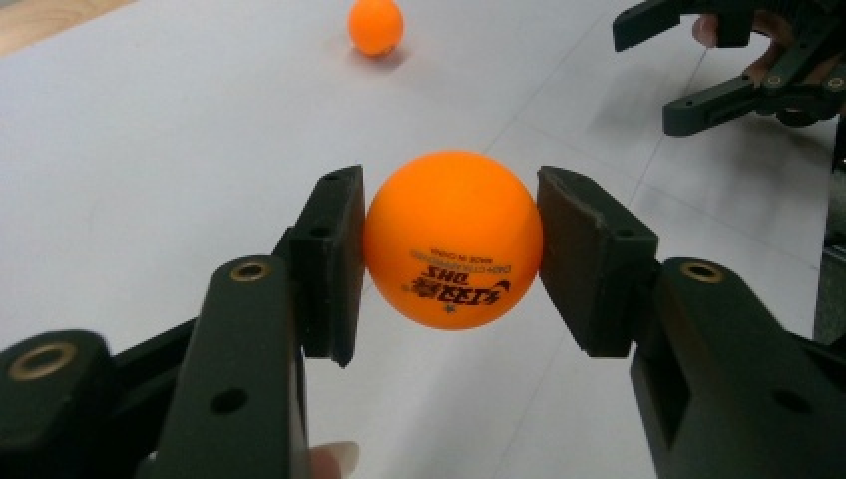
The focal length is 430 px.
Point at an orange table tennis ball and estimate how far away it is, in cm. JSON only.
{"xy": [374, 22], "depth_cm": 29.5}
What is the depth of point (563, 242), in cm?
8.9
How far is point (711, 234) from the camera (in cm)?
25.7
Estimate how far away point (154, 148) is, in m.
0.253
